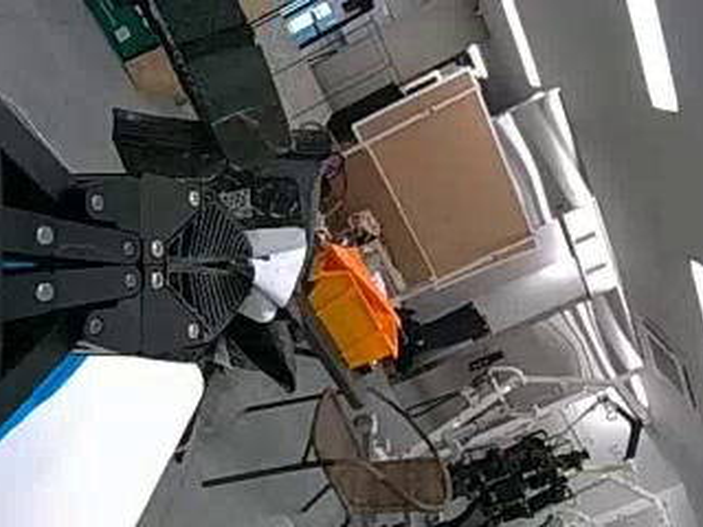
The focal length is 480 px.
I need to know if pixel (436, 369) is closer than 9 meters to the camera. (Y/N)
Y.
I need to know if pixel (541, 163) is closer than 7.8 meters to the camera. (Y/N)
Y.
I need to know if pixel (291, 438) is closer than 6 meters to the camera. (Y/N)
Y.
